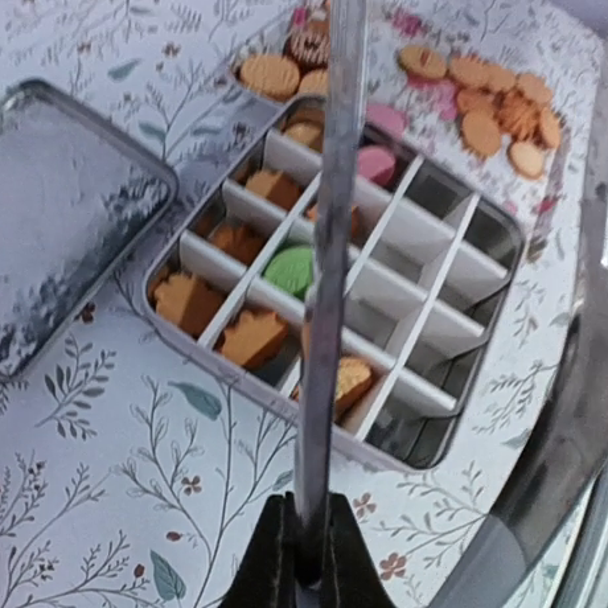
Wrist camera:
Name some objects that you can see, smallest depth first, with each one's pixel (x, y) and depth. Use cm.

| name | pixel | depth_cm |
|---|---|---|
| green cookie | [291, 270] | 25.0 |
| clear plastic tray | [434, 261] | 28.0 |
| pink cookie | [376, 163] | 28.1 |
| brown cookie | [278, 188] | 28.5 |
| brown cookie | [309, 135] | 30.2 |
| brown cookie | [272, 77] | 33.1 |
| brown cookie | [316, 82] | 33.7 |
| pink cookie | [385, 116] | 34.2 |
| brown cookie | [309, 48] | 34.4 |
| brown cookie | [480, 131] | 36.0 |
| brown cookie | [525, 157] | 36.7 |
| brown cookie | [549, 126] | 37.6 |
| brown cookie | [468, 99] | 37.6 |
| brown cookie | [532, 86] | 37.9 |
| brown cookie | [423, 62] | 38.0 |
| brown cookie | [469, 72] | 38.1 |
| brown cookie | [500, 79] | 38.4 |

